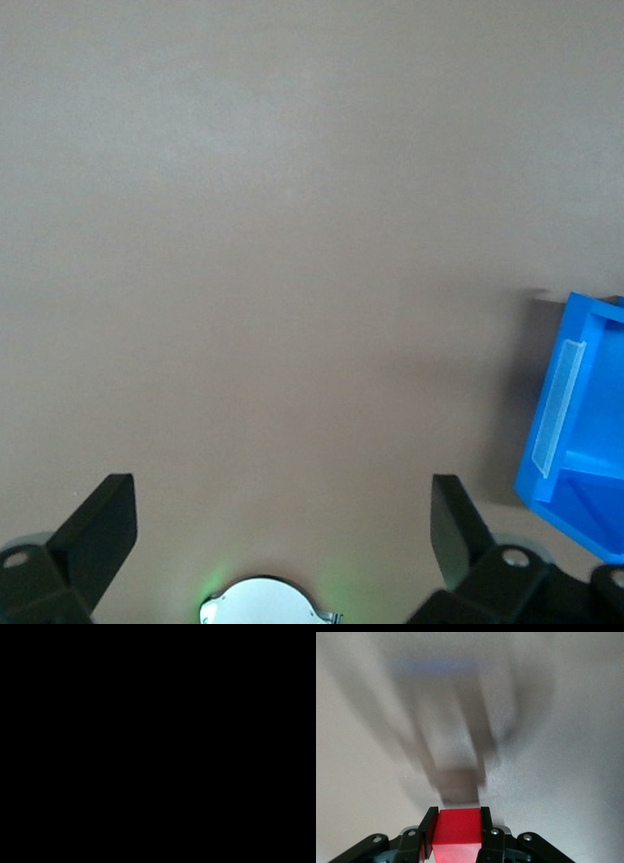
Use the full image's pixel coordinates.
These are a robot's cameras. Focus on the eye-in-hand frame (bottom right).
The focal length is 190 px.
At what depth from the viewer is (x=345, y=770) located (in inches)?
6.42

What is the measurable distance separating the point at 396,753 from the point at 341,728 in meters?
0.044

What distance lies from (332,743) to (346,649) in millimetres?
76

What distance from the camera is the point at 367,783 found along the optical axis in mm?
171

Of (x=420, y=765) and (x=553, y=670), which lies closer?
(x=553, y=670)

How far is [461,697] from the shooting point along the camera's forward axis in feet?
0.422

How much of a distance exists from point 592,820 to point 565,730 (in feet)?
0.389

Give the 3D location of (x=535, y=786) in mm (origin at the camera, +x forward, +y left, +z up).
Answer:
(171, -59, -35)

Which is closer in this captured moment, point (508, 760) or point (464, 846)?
point (464, 846)

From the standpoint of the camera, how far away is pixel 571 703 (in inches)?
5.11

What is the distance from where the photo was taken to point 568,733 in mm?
142

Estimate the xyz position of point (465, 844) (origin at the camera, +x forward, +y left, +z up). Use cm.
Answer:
(12.4, 0.4, -6.4)

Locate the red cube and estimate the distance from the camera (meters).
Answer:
[458,833], 0.132 meters

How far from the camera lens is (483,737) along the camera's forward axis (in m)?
0.145

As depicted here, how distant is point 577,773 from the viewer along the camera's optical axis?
162mm

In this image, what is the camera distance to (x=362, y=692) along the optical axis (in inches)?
5.02

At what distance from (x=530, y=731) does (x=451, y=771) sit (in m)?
0.074
